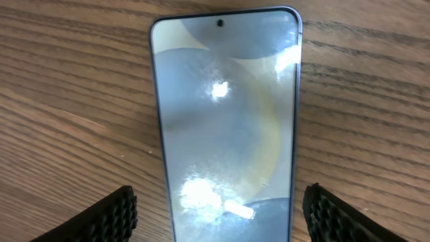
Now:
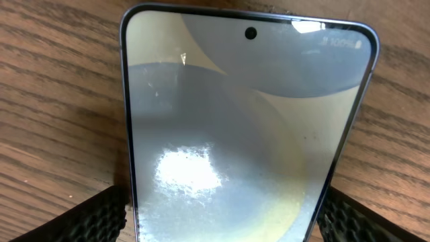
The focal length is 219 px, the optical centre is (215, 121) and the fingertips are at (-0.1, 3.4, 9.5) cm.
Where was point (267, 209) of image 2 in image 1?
[259, 151]
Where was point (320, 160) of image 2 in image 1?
[284, 101]
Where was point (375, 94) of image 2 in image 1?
[321, 55]
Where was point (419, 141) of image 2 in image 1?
[366, 87]
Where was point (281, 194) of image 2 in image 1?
[267, 132]
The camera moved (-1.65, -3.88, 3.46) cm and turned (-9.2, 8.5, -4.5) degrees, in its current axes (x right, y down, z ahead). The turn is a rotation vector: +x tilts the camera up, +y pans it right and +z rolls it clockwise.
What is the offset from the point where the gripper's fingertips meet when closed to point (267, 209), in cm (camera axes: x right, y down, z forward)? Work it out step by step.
Match in image 1: (259, 151)
Lens distortion: small
With the camera's turn undone = (259, 151) rotated by (9.2, -8.5, 4.5) degrees = (225, 117)
Parallax in y = 117 - 209 = -92 px
Pixels from centre = 117 - 121 = -4 px
Depth = (focal length * move down - pixels from centre * move ahead) / parallax = (219 * (-3.88) - (-4) * 3.46) / (-92) = (-849.72 - (-13.84)) / (-92) = -835.88 / (-92) = 9.1 cm
Right of the camera = (x - centre x) * depth / focal length = (267 - 215) * 9.1 / 219 = 2.2 cm
Down from the camera = (y - centre y) * depth / focal length = (209 - 121) * 9.1 / 219 = 3.7 cm
From the fingertips = (right, down, depth) - fingertips = (2.2, 3.7, 9.1) - (-0.1, 3.4, 9.5) = (2.3, 0.3, -0.4) cm
Between the fingers? maybe
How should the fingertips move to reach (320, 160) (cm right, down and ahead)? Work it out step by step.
Match in image 1: (284, 101)
Lens distortion: small
With the camera's turn undone = (284, 101) rotated by (9.2, -8.5, 4.5) degrees = (254, 70)
Parallax in y = 70 - 160 = -90 px
Pixels from centre = 70 - 121 = -51 px
Depth = (focal length * move down - pixels from centre * move ahead) / parallax = (219 * (-3.88) - (-51) * 3.46) / (-90) = (-849.72 - (-176.46)) / (-90) = -673.26 / (-90) = 7.5 cm
Right of the camera = (x - centre x) * depth / focal length = (320 - 215) * 7.5 / 219 = 3.6 cm
Down from the camera = (y - centre y) * depth / focal length = (160 - 121) * 7.5 / 219 = 1.3 cm
From the fingertips = (right, down, depth) - fingertips = (3.6, 1.3, 7.5) - (-0.1, 3.4, 9.5) = (3.7, -2.1, -2.0) cm
Between the fingers? no
